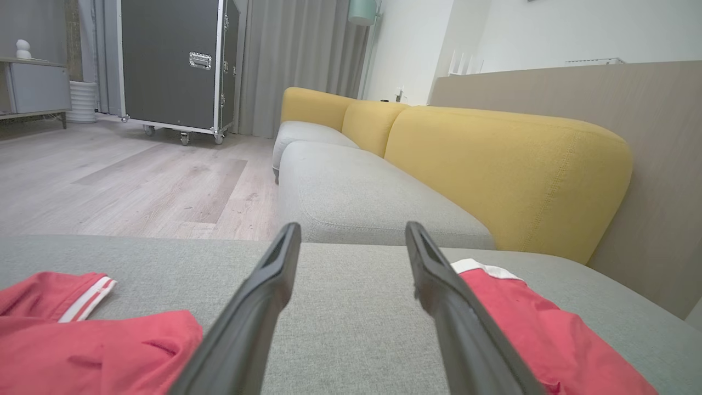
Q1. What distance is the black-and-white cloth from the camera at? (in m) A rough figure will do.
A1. Black-and-white cloth not found

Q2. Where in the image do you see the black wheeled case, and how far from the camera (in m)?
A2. x=169, y=66, 2.0 m

